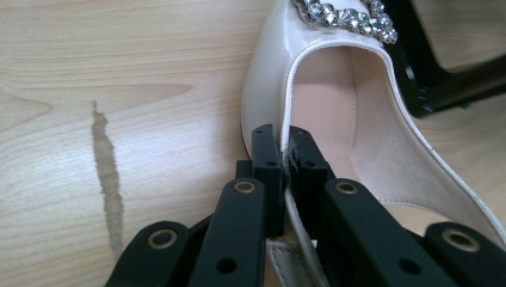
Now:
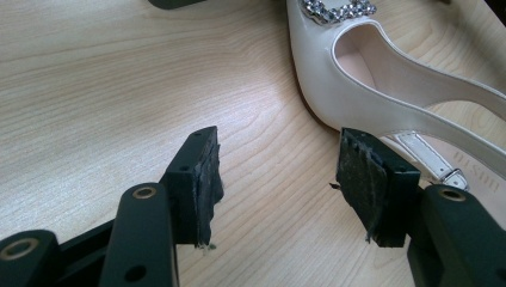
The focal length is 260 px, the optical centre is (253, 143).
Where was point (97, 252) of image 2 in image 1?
on the gripper
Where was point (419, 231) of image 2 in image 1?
on the gripper
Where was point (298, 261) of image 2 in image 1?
out of view
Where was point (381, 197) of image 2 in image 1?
on the gripper
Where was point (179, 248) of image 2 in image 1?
out of view
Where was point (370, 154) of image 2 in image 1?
on the gripper
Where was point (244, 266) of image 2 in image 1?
out of view
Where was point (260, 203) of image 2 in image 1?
out of view
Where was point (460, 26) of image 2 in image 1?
out of view
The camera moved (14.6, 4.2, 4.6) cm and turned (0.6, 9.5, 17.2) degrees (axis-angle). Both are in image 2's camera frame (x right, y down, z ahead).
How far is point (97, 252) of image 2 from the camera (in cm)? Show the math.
Match in image 1: it moves with the camera, so can't triangulate
Depth by eye ≈ 6.5 cm
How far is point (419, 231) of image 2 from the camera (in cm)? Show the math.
Match in image 1: it moves with the camera, so can't triangulate
Depth by eye ≈ 7.1 cm
